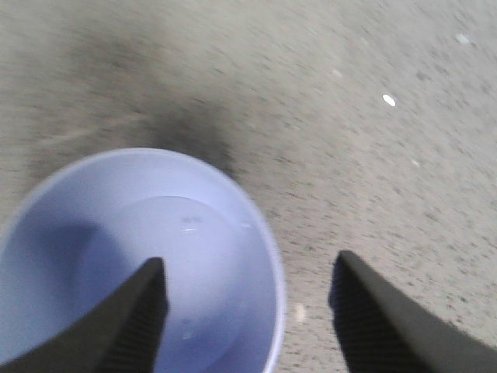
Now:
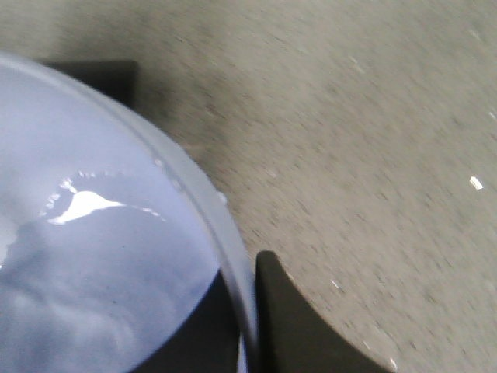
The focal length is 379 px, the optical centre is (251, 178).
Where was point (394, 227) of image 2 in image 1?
[234, 98]
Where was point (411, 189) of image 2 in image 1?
[244, 52]
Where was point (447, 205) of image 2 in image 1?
[285, 58]
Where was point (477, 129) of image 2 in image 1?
out of view
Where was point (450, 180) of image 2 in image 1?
[282, 30]
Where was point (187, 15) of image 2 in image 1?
out of view
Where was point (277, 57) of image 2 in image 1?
out of view
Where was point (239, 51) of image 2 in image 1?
out of view
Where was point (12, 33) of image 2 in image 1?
out of view
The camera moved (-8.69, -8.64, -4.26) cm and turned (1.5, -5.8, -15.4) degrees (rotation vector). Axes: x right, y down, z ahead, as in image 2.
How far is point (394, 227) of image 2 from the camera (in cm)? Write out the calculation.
Match in image 1: (234, 98)
Lens distortion: small
With the camera's turn undone = (234, 98) rotated by (-1.5, 5.8, 15.4) degrees = (292, 111)
Shift in y = 111 - 227 = -116 px
Pixels from centre = 111 - 178 = -67 px
Depth = (focal length · move down - pixels from centre · move ahead) / shift = (379 · (-8.64) - (-67) · (-4.26)) / (-116) = (-3274.56 - 285.42) / (-116) = -3559.98 / (-116) = 30.7 cm
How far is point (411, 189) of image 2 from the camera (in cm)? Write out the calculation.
Match in image 1: (244, 52)
Lens distortion: small
With the camera's turn undone = (244, 52) rotated by (-1.5, 5.8, 15.4) degrees = (314, 70)
Shift in y = 70 - 189 = -119 px
Pixels from centre = 70 - 178 = -108 px
Depth = (focal length · move down - pixels from centre · move ahead) / shift = (379 · (-8.64) - (-108) · (-4.26)) / (-119) = (-3274.56 - 460.08) / (-119) = -3734.64 / (-119) = 31.4 cm
